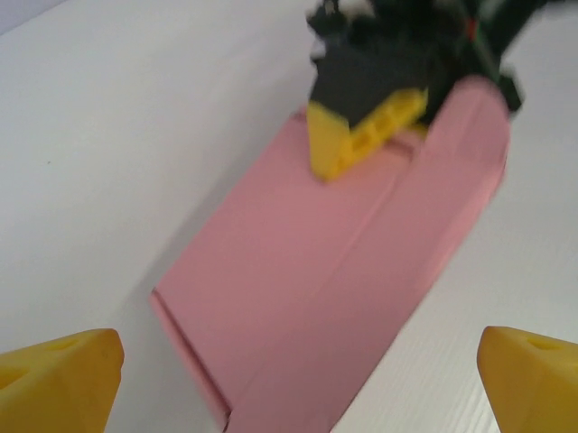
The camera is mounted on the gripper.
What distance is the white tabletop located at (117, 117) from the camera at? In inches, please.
14.3 inches

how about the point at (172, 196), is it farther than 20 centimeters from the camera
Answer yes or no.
yes

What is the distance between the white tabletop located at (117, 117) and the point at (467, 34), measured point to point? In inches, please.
12.8 inches

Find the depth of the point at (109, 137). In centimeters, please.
34.9 centimeters

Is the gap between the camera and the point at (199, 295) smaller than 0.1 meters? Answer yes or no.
no

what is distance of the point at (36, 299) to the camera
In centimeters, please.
26.9 centimeters

